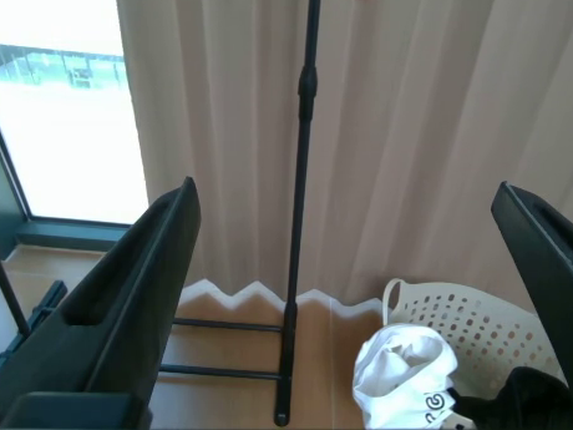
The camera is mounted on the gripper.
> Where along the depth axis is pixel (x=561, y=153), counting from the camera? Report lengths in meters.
Approximately 0.991 meters
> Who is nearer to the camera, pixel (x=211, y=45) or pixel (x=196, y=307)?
Pixel (x=211, y=45)
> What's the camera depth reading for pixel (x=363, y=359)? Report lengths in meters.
Approximately 0.865 meters
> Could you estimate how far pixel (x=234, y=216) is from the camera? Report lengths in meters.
Approximately 1.210 meters
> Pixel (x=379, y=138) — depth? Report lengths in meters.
Approximately 1.012 meters
